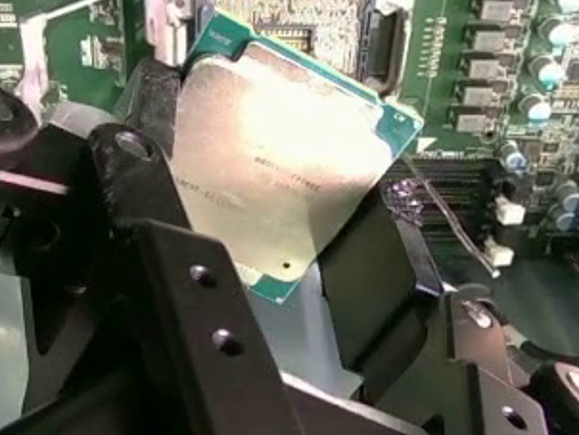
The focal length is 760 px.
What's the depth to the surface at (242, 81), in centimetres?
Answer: 13.1 centimetres from the camera.
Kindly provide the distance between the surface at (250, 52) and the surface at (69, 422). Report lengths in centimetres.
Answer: It's about 7.8 centimetres.
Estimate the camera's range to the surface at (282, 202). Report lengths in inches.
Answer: 5.7 inches, roughly.
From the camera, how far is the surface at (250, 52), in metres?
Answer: Around 0.131 metres.
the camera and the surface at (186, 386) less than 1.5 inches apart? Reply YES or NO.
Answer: NO
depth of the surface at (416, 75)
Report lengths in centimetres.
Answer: I'd say 27.1 centimetres.
